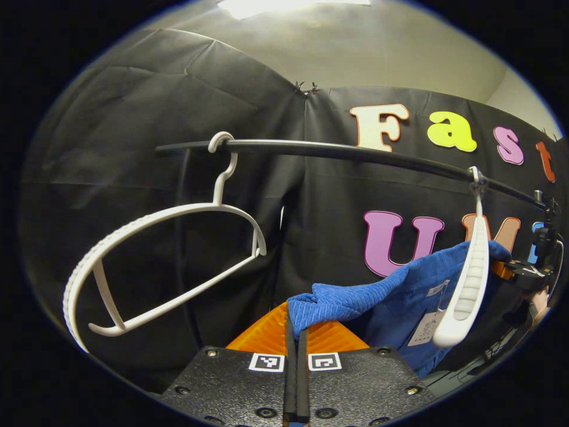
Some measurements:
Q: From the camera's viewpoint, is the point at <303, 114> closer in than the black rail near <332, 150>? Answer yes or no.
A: No.
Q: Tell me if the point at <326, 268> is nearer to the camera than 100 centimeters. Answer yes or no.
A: Yes.
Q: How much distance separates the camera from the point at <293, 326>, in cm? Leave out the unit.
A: 9.8
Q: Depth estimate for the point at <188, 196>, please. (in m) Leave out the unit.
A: 0.198
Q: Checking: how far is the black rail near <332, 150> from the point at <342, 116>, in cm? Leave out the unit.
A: 81.0
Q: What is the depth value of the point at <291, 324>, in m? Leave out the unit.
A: 0.100
